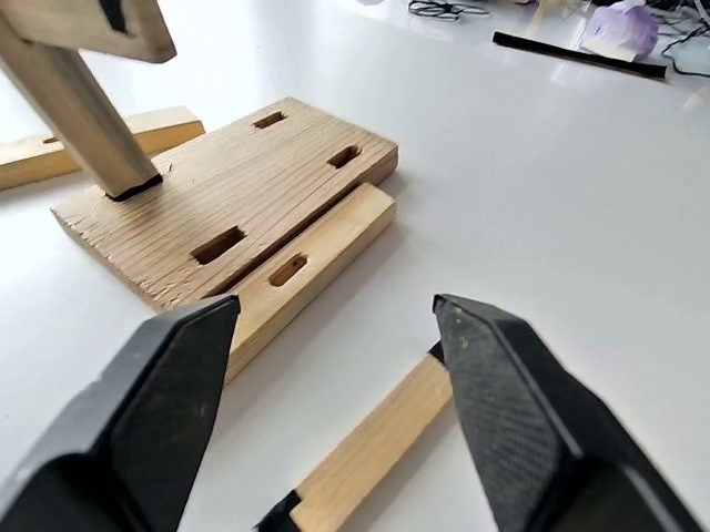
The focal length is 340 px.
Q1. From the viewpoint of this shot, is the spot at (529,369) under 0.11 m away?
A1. yes

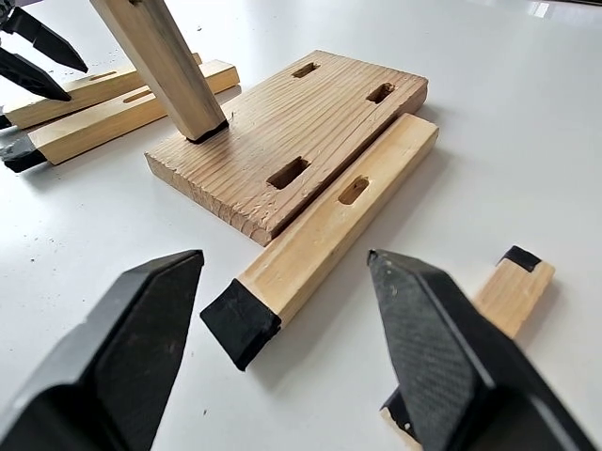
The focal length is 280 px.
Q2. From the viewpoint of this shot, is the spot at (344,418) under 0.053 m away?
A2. no

